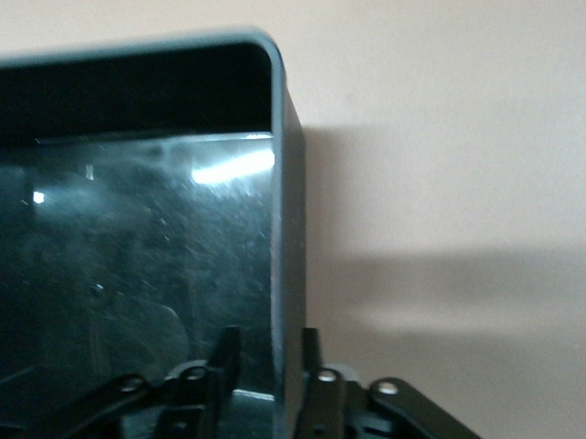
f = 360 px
- Between the surface at [506, 240] and the surface at [248, 145], which is at greater depth?
- The surface at [248, 145]
- How far is the surface at [115, 424] from me, looking through this camera? (Unit: inches)
- 3.9 inches
- Distance from camera: which is greater, the surface at [423, 384] or the surface at [289, 252]?
- The surface at [423, 384]
- What's the z-distance of the surface at [367, 43] from the camera? (Unit: inches)
- 8.6 inches
- Determine whether the surface at [324, 44] is positioned at a distance of less than 6 inches from the camera. True or false?
- False
- Estimate how far the surface at [289, 252] lies from the surface at [248, 145] in the physical scene. (Unit: inches)
- 4.4 inches
